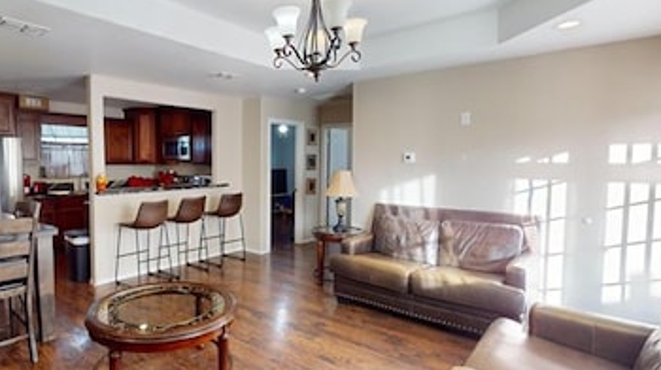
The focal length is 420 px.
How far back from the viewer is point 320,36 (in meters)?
2.63

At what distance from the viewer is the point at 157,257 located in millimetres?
4782

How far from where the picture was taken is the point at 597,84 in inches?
156

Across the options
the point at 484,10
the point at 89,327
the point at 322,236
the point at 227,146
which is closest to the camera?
the point at 89,327

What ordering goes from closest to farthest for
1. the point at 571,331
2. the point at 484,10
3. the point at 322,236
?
the point at 571,331, the point at 484,10, the point at 322,236

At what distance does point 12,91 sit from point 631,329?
20.9ft

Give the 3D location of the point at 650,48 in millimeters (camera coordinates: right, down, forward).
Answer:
(2344, -1047, 3757)

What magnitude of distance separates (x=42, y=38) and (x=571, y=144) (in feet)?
14.3

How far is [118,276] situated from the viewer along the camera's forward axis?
14.2 ft

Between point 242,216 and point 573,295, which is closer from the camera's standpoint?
point 573,295

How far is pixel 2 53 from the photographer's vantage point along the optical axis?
293cm

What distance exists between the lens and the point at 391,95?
4.93 metres

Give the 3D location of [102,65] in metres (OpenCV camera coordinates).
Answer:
(-2.15, -1.12, 3.54)

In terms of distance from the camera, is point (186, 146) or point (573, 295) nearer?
point (573, 295)

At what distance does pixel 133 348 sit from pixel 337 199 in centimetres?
335

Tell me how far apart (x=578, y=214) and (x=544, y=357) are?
7.27 feet

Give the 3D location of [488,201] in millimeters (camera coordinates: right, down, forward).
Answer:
(1429, 157, 4446)

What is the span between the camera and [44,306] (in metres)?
2.72

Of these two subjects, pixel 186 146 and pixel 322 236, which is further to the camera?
pixel 186 146

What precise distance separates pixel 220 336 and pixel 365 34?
3136mm

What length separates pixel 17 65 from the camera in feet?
10.9

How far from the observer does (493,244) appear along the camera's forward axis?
392cm

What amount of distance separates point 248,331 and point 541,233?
2747 mm
